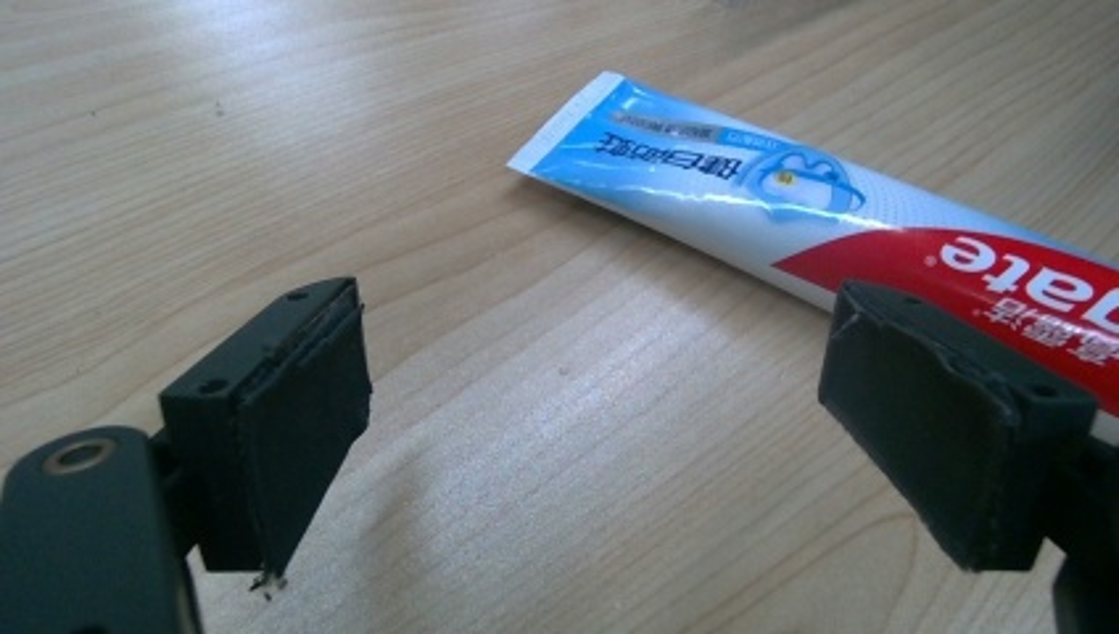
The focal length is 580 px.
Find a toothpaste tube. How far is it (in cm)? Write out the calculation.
Location: (790, 212)
Opposite edges: (813, 303), (873, 173)
Size in the image = √((873 - 813)² + (303 - 173)²) = 143 px
Actual size ≈ 3.7 cm
Distance = focal length · actual size / size in the image = 580 · 3.7 / 143 = 15.0 cm
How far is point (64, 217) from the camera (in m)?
0.154
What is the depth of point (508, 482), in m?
0.128
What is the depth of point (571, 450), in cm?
13.3
